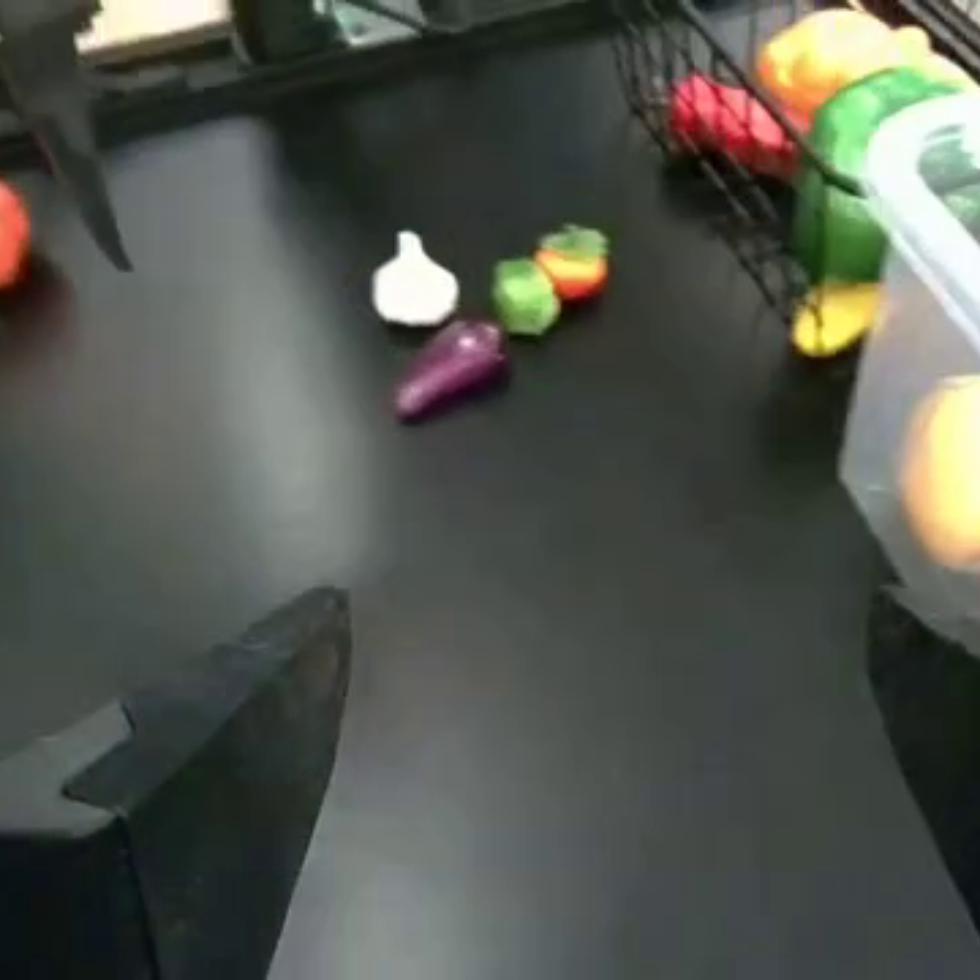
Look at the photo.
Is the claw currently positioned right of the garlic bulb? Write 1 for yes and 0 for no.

1

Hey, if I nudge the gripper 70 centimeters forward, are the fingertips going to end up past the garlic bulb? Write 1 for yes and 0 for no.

1

